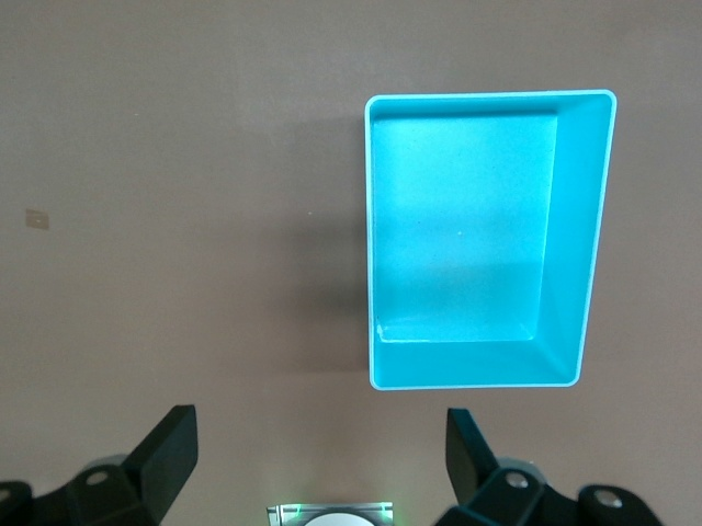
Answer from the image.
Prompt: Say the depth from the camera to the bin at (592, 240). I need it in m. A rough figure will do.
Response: Somewhere near 0.44 metres.

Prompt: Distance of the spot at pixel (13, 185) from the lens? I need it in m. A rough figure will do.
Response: It's 0.53 metres away.

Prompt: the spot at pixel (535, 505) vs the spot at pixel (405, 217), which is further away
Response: That would be the spot at pixel (405, 217).

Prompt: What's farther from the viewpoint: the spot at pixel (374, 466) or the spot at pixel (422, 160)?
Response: The more distant is the spot at pixel (374, 466).

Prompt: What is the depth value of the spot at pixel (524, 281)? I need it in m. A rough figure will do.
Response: Maybe 0.55 metres.

